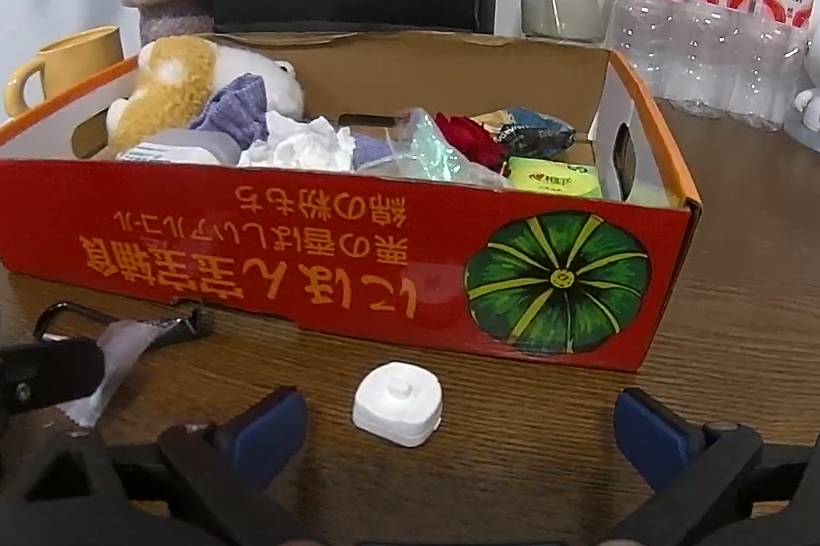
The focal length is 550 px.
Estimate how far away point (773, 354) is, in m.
0.207
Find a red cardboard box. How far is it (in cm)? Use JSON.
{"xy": [331, 250], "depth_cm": 17.9}
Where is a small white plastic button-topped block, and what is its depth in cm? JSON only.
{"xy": [398, 404], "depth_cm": 16.8}
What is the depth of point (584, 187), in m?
0.269
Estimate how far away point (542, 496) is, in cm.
15.3
